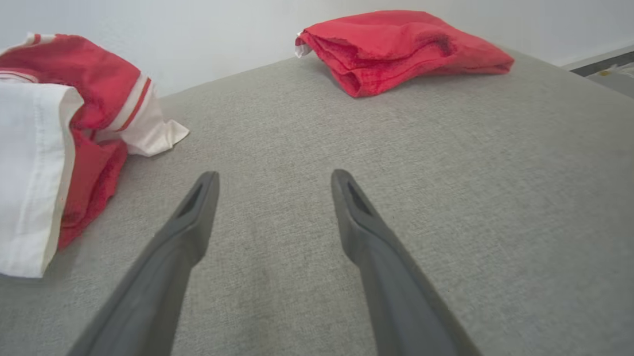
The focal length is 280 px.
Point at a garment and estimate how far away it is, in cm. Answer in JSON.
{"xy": [34, 118], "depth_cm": 17.2}
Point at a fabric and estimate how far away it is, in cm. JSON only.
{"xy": [496, 161], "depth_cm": 17.9}
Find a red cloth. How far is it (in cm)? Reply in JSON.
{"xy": [383, 47], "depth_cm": 25.4}
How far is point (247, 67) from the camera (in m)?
0.57
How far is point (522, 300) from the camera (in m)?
0.12
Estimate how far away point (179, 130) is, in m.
0.28
